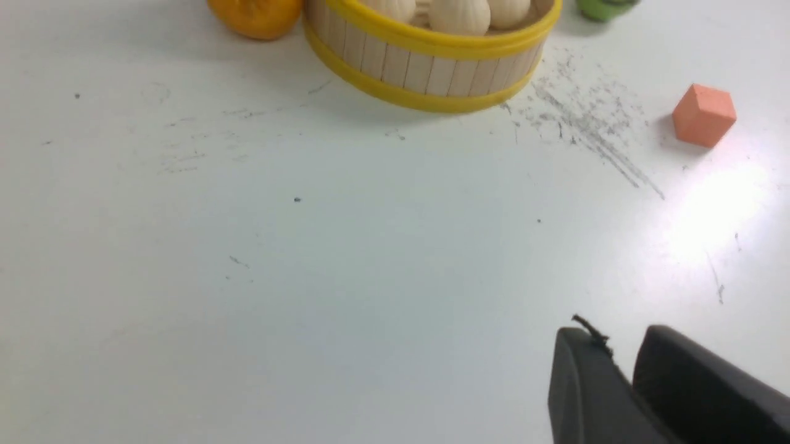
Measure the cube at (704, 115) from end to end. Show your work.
Physical size ≈ 5.0 cm
Opposite edges: (696, 144), (712, 88)
Size in the image = √((712 − 696)² + (144 − 88)²) = 58 px
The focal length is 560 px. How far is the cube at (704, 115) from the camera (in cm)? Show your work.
Distance from the camera = focal length × physical size / size in the image = 560 × 5.0 / 58 = 48.3 cm
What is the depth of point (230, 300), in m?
0.334
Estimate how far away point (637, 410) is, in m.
0.082
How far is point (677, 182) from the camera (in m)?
0.465
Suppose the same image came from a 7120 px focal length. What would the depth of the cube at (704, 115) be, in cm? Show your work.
Distance from the camera = focal length × physical size / size in the image = 7120 × 5.0 / 58 = 613.8 cm
